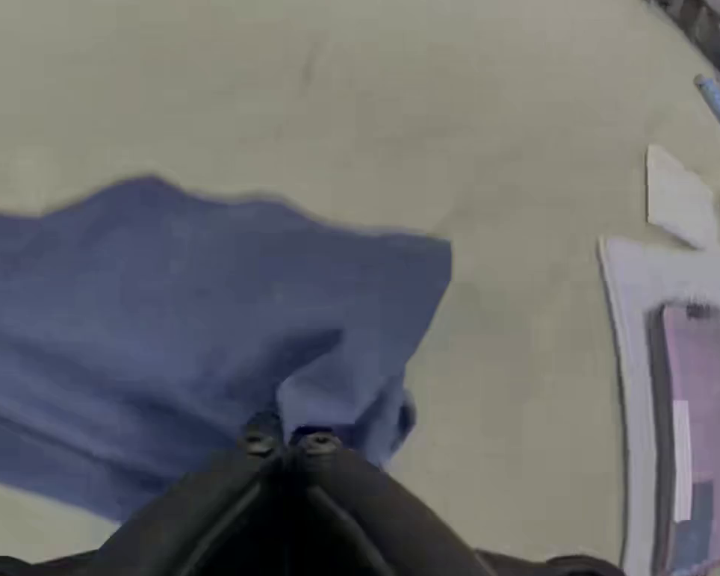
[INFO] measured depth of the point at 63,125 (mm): 226
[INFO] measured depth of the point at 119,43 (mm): 271
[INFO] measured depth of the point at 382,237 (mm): 228
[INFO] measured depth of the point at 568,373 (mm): 210
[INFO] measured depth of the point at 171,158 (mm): 227
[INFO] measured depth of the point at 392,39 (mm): 319
